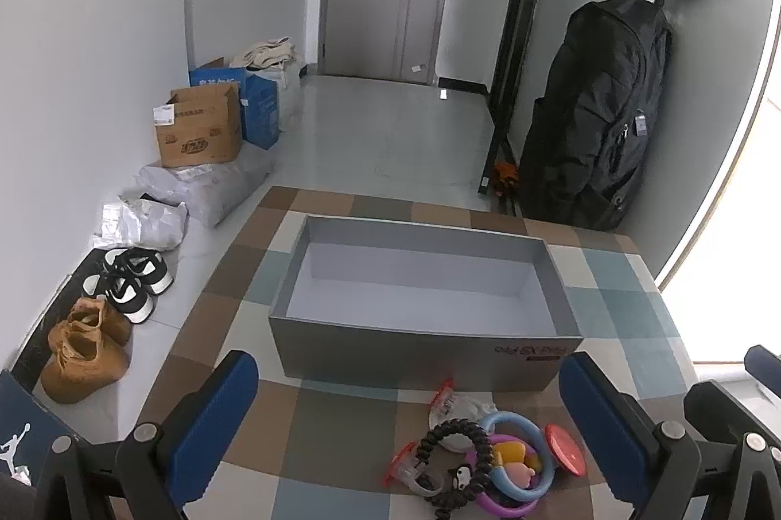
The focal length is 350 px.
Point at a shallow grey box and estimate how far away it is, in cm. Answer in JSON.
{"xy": [383, 304], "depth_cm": 26.8}
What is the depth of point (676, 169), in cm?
39.9
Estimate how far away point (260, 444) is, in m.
0.17
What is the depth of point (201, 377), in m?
0.20
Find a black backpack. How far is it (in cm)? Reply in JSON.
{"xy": [581, 164], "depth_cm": 49.3}
